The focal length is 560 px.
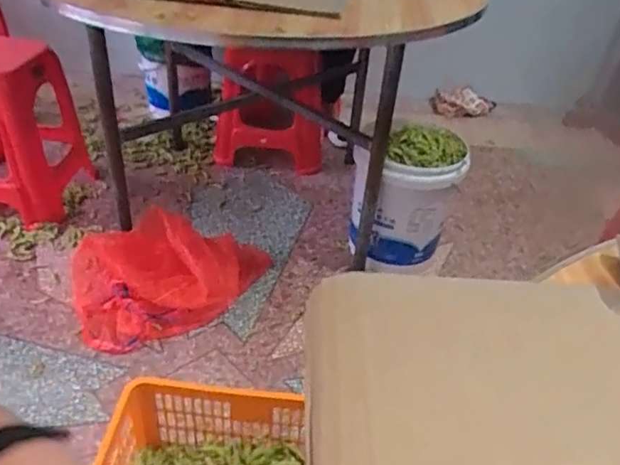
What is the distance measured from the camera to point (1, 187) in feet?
5.448

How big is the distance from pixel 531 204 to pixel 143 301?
4.309 ft

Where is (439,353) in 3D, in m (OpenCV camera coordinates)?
(0.092, 0.086, 0.399)

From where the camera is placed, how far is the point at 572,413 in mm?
368

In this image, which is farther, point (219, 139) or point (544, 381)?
point (219, 139)

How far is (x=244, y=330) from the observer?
1448 mm

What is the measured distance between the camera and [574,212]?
6.169 feet

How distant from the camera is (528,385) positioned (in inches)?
15.10

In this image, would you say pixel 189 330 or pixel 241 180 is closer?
pixel 189 330

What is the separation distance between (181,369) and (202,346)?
8.2 cm

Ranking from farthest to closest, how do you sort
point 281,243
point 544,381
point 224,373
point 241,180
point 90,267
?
point 241,180, point 281,243, point 90,267, point 224,373, point 544,381

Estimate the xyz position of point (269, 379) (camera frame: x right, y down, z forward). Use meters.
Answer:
(-0.098, 0.351, 1.326)

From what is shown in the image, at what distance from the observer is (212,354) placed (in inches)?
53.92

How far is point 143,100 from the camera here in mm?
2513

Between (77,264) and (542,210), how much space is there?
1.503 metres

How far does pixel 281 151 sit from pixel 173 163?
0.406 m

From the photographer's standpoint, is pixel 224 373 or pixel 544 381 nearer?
pixel 544 381

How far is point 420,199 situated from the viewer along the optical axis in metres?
1.454

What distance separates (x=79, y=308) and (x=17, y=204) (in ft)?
1.394

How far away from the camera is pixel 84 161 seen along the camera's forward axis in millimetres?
2047

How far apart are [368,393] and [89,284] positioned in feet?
4.272

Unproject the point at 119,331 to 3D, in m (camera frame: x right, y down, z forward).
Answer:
(-0.489, 0.255, 1.414)

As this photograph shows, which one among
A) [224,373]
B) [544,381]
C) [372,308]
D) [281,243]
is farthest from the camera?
[281,243]
